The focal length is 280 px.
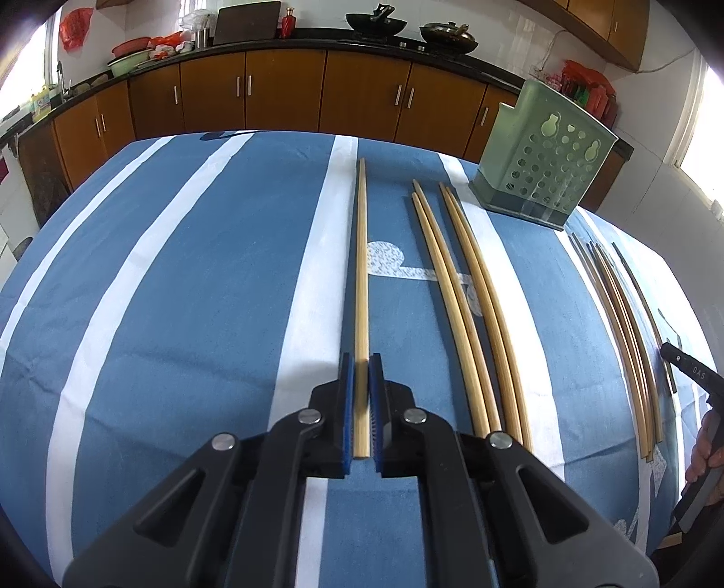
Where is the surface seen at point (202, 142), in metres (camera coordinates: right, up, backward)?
(-0.195, 0.188, -0.263)

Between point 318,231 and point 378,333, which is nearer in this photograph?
point 378,333

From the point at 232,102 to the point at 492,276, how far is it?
1418 mm

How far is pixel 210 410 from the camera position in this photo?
103mm

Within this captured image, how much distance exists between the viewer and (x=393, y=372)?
0.130 meters

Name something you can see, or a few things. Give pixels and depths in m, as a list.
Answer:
- long bamboo chopstick [361, 281]: 0.157 m
- green perforated utensil holder [545, 156]: 0.194 m

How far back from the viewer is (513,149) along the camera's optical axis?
196 mm

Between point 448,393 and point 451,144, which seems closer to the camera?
point 448,393

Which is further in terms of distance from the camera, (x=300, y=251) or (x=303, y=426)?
(x=300, y=251)

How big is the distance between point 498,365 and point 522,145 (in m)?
0.192

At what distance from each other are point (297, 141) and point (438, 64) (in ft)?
3.646

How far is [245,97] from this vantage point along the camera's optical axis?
0.982 meters

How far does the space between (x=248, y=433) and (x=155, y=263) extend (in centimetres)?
12.7

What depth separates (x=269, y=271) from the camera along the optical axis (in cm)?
15.6

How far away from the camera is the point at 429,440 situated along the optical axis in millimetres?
61

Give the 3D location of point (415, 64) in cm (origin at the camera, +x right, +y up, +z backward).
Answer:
(23.7, 100.7, -88.7)

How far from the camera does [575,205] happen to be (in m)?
0.235

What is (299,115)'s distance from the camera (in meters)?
1.091
